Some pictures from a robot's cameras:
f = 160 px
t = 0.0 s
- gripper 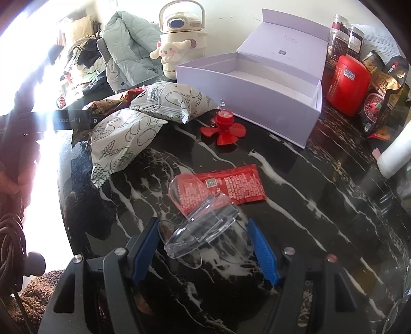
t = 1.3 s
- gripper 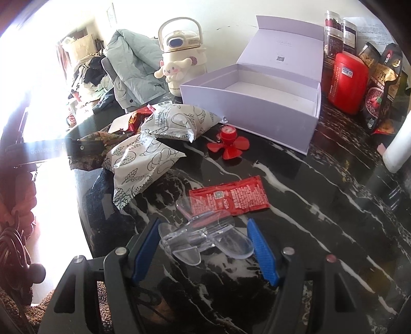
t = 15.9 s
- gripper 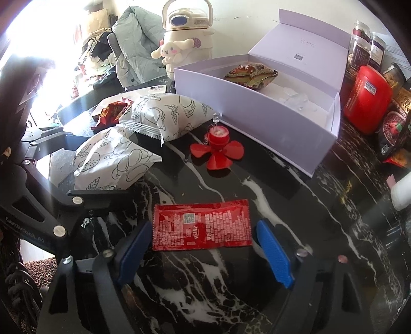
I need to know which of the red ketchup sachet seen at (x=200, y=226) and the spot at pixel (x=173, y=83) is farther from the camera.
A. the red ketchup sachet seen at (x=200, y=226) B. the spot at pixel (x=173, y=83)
B
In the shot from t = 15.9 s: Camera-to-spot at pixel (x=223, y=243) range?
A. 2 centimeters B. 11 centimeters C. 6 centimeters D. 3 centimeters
B
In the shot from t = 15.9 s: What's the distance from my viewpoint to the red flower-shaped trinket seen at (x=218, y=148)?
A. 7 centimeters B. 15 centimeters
B
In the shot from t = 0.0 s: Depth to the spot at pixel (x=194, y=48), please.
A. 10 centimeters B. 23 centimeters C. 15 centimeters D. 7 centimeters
B
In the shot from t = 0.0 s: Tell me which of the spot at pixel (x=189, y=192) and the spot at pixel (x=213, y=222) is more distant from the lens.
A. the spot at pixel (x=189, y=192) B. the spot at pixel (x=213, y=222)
A
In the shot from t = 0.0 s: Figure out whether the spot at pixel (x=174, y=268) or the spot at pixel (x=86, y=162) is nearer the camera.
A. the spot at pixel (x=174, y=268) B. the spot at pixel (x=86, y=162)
A
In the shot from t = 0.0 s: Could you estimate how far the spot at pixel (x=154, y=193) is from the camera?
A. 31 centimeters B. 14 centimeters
B
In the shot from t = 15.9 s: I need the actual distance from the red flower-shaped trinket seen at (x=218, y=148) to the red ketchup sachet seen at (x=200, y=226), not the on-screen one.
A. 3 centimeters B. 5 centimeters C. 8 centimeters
C
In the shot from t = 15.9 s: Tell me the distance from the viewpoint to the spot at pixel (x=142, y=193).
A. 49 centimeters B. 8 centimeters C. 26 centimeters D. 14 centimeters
D
